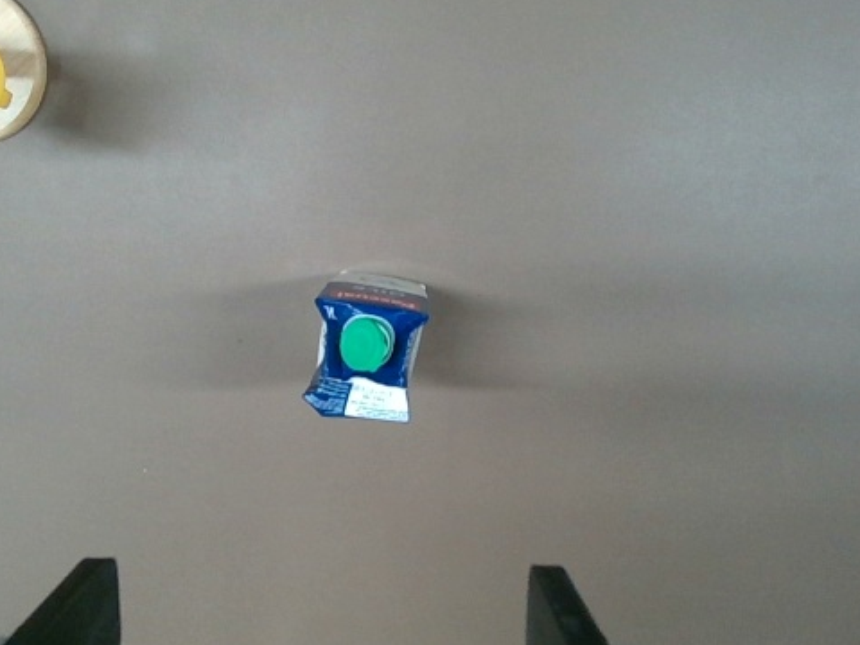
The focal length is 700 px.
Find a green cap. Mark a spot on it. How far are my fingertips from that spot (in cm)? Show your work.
Where the fingertips would meet: pixel (324, 603), depth ≈ 16.4 cm
Green cap: pixel (368, 336), depth ≈ 41.5 cm
Ahead = object depth - fingertip depth = 41.5 - 16.4 = 25.1 cm
Right of the fingertips ≈ 1.1 cm
Down from the fingertips ≈ -6.4 cm
Total distance = √(ahead² + right² + down²) = √(25.1² + 1.1² + (-6.4)²) = 25.9 cm
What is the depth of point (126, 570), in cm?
67.2
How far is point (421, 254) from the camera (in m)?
0.61
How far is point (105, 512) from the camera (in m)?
0.66
